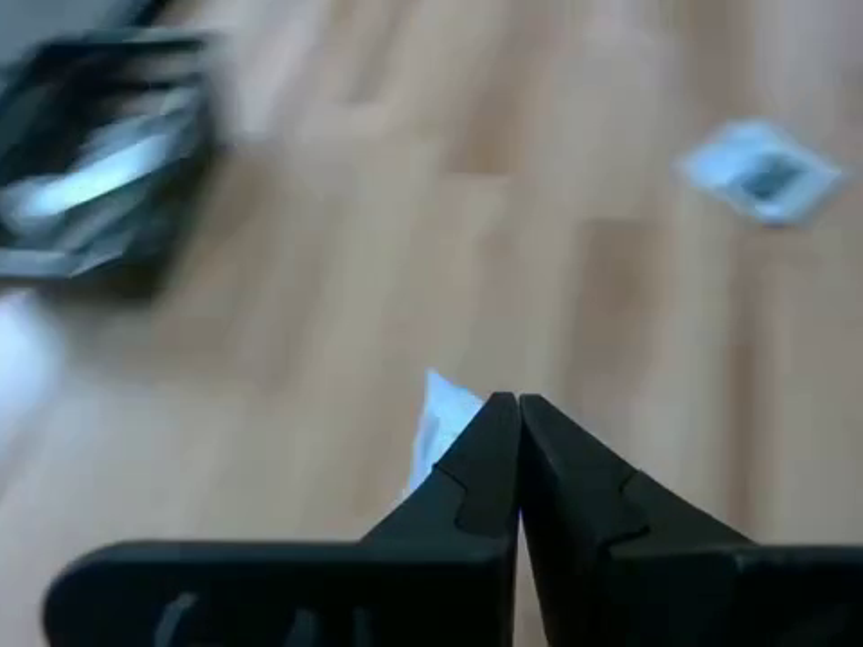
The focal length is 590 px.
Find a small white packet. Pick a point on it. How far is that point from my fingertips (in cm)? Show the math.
Where the fingertips would meet: pixel (525, 431), depth ≈ 11.0 cm
Small white packet: pixel (752, 168), depth ≈ 29.8 cm
Forward = object depth - fingertip depth = 29.8 - 11.0 = 18.8 cm
Right of the fingertips ≈ 13.5 cm
Down from the fingertips ≈ -10.2 cm
Total distance = √(forward² + right² + down²) = √(18.8² + 13.5² + (-10.2)²) = 25.3 cm
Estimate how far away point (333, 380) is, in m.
0.263
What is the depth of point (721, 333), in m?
0.256
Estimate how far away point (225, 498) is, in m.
0.241
